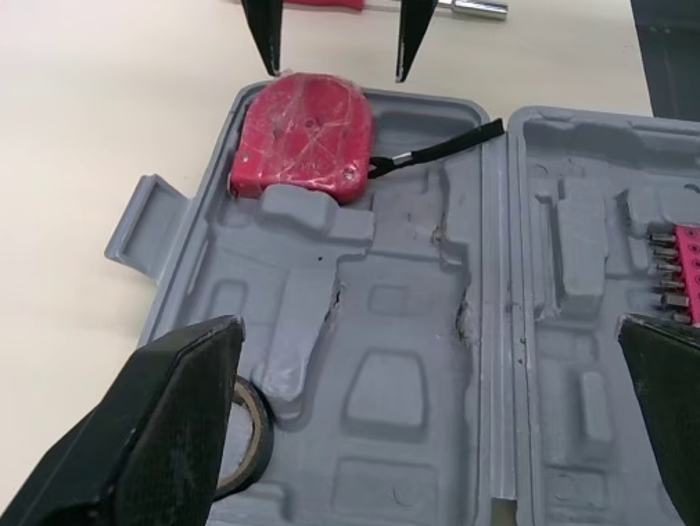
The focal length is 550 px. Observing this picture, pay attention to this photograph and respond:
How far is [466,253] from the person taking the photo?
21.4 centimetres

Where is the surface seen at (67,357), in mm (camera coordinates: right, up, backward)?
(-106, -36, -212)

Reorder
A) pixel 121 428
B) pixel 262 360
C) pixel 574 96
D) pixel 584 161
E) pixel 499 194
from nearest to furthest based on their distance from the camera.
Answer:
pixel 121 428 < pixel 262 360 < pixel 499 194 < pixel 584 161 < pixel 574 96

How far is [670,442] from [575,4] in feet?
1.142

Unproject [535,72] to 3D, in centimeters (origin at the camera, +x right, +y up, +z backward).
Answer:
(10.6, 10.8, -30.8)

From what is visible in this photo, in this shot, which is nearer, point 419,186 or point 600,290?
point 600,290

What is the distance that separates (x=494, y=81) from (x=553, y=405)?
0.193 metres

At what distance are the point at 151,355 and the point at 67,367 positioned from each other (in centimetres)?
15.6

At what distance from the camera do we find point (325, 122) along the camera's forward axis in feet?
0.815

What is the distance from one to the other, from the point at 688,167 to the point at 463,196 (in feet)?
0.384

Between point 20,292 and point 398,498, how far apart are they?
0.172 m

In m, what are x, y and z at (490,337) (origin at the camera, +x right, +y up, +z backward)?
(0.049, -0.026, -0.186)

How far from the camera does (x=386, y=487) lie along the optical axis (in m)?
0.174

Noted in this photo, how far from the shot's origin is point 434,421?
0.185 meters

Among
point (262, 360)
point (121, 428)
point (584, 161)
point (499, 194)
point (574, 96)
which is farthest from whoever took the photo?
point (574, 96)

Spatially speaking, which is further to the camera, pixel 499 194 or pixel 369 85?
pixel 369 85

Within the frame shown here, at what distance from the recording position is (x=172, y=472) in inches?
2.69

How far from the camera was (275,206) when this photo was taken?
22.7 centimetres

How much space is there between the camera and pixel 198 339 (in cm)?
8.5

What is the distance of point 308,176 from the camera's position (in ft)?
0.763

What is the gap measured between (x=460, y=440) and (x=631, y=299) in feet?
0.313

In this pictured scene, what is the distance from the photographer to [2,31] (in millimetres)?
345
